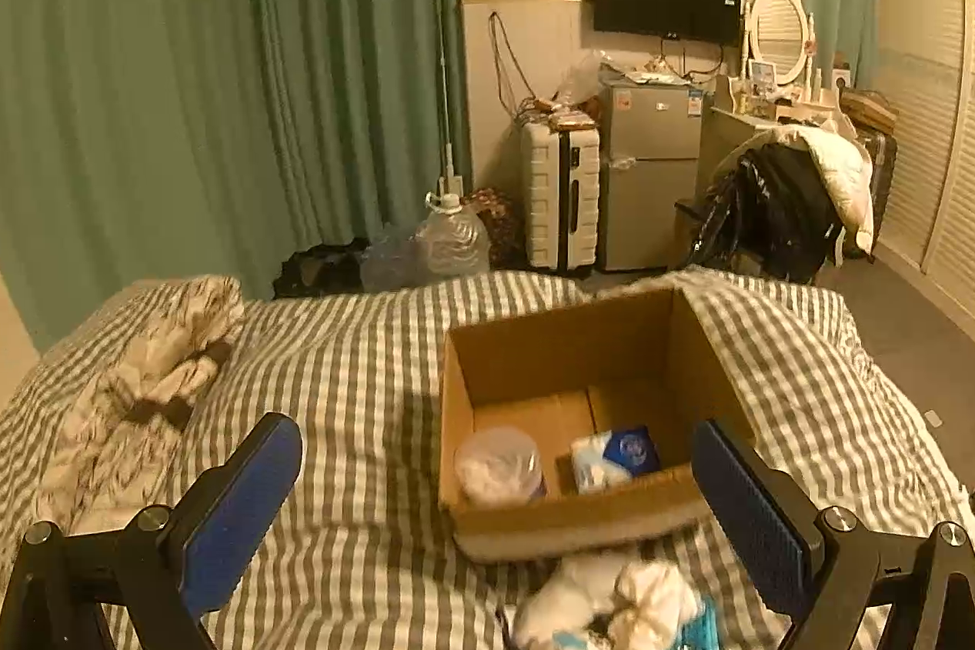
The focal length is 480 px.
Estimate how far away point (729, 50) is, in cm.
188.5
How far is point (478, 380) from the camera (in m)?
0.455
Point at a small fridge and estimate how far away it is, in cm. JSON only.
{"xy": [652, 123], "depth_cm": 171.7}
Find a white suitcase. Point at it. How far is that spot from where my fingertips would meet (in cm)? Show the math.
Where the fingertips would meet: at (494, 406), depth ≈ 13.1 cm
White suitcase: at (558, 161), depth ≈ 172.0 cm
Forward = object depth − fingertip depth = 172.0 − 13.1 = 158.9 cm
Right of the fingertips ≈ 23.6 cm
Down from the fingertips ≈ -49.1 cm
Distance = √(forward² + right² + down²) = √(158.9² + 23.6² + (-49.1)²) = 168.0 cm
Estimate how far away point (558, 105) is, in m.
1.826
